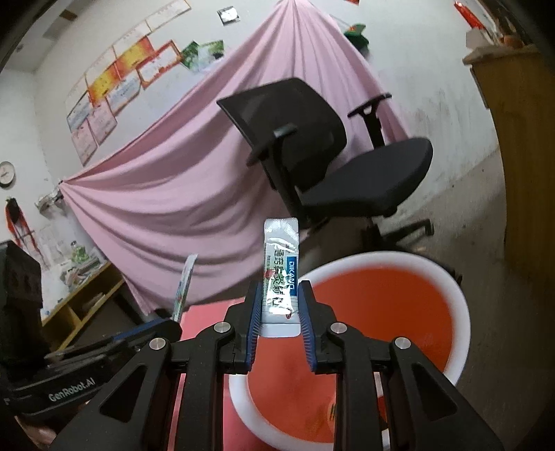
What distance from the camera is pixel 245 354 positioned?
71 millimetres

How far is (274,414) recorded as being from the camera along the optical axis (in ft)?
0.58

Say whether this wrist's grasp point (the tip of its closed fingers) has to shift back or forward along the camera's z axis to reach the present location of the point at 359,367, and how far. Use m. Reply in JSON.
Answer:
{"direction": "back", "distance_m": 0.071}

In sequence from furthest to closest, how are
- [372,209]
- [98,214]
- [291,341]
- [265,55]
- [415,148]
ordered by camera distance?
[98,214]
[265,55]
[415,148]
[372,209]
[291,341]

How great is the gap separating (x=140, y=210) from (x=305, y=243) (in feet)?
2.96

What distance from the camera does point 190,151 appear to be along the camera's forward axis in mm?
927

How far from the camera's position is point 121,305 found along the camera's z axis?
1196 millimetres

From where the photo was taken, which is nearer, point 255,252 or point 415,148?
point 415,148

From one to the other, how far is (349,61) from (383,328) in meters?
1.17

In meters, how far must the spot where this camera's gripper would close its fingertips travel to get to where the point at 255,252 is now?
0.94

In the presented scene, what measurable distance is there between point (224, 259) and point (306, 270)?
1.494 ft

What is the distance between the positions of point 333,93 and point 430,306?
1009 mm

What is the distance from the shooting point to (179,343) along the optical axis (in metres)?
0.07

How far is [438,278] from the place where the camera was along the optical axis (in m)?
0.18

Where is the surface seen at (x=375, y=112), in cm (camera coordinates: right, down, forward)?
(40.5, -48.4, 69.6)

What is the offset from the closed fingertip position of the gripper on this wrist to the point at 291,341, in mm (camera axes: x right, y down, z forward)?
(23, 130, 164)

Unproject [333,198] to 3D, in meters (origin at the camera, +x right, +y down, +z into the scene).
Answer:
(0.146, -0.083, 0.520)

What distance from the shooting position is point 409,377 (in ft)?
0.16

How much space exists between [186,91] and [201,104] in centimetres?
15.0

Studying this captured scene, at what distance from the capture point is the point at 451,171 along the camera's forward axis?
1022 mm

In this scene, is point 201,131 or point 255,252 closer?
point 201,131

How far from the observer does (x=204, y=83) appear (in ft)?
2.68

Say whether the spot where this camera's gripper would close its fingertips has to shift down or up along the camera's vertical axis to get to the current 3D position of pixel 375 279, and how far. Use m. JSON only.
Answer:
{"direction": "down", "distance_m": 0.034}

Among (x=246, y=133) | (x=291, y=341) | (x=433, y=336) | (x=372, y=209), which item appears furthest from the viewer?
(x=246, y=133)

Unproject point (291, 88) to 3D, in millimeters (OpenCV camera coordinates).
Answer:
(72, -640, 798)

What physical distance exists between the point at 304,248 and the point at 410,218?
655mm
